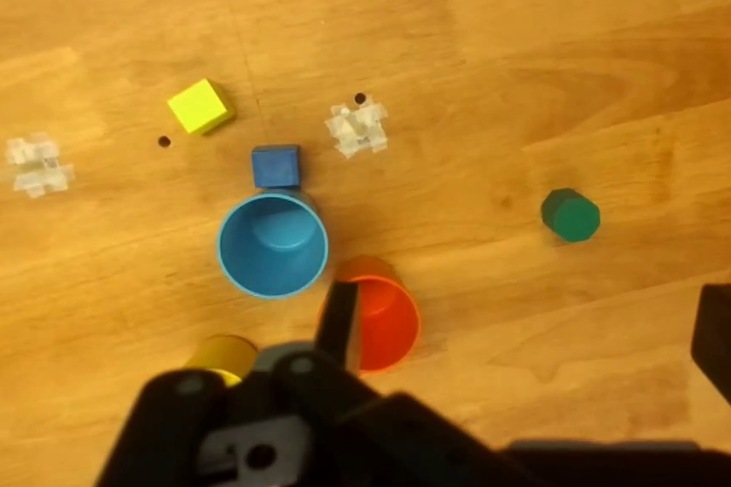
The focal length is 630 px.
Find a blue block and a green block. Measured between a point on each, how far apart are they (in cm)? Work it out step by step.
Blue block: pixel (277, 167), depth ≈ 48.2 cm
Green block: pixel (573, 217), depth ≈ 50.5 cm
Gap across the image ≈ 23.7 cm
Depth gap = 50.5 − 48.2 = 2.3 cm
Total distance = √(gap across the image² + depth gap²) = √(23.7² + 2.3²) = 23.8 cm
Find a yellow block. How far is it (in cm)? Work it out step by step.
Position in the image: (200, 107)
Edges: (179, 121), (223, 94)
Apparent span = √((223 − 179)² + (121 − 94)²) = 52 px
True span ≈ 3.9 cm
Depth = focal length × true span / apparent span = 630 × 3.9 / 52 = 47.2 cm
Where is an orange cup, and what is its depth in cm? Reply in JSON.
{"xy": [391, 322], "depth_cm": 52.6}
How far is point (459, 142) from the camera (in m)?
0.52
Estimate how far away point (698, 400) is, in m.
0.61
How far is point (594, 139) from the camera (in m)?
0.53
